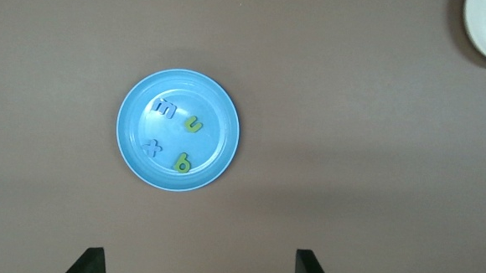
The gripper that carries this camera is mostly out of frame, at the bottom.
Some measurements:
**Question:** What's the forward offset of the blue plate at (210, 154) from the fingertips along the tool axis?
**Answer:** About 39.1 cm

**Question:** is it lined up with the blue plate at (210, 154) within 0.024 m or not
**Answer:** Yes

